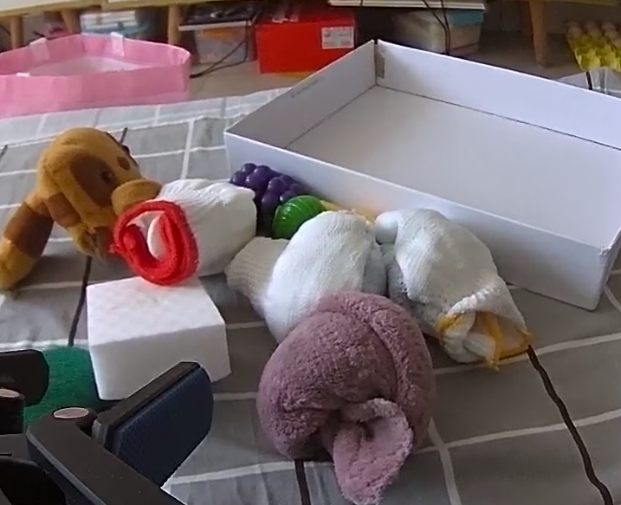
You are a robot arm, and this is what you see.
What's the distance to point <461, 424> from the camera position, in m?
roughly 0.350 meters
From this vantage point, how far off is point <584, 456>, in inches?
roughly 12.7 inches
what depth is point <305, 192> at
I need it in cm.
roughly 49.8 centimeters
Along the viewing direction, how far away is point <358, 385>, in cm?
roughly 30.7 centimeters
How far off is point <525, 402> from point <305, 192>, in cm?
roughly 23.4 centimeters
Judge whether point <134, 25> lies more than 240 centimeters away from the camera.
no
